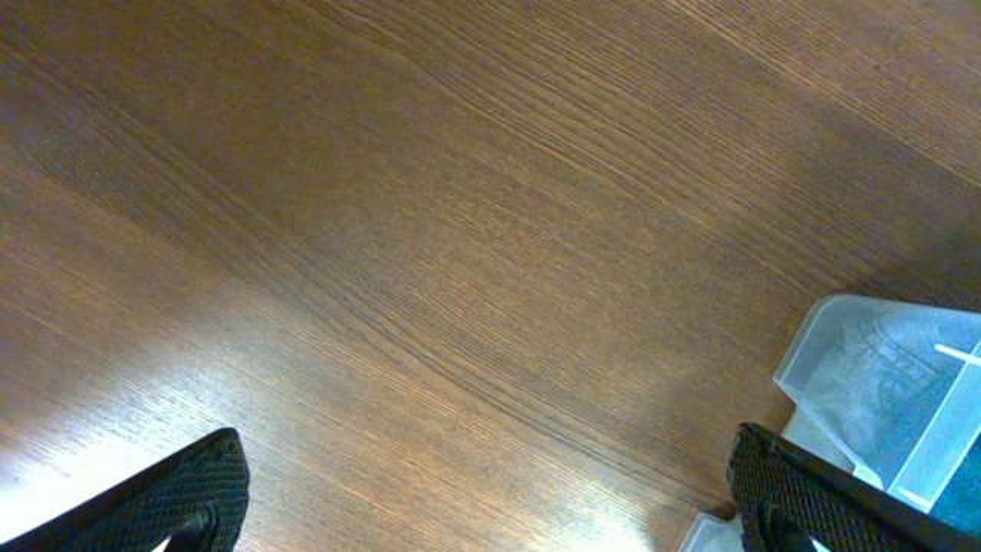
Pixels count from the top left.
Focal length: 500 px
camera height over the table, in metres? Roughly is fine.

0.32 meters

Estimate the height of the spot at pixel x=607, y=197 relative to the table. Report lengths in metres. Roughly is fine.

0.00 meters

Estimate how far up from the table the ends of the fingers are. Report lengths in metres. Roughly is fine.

0.23 meters

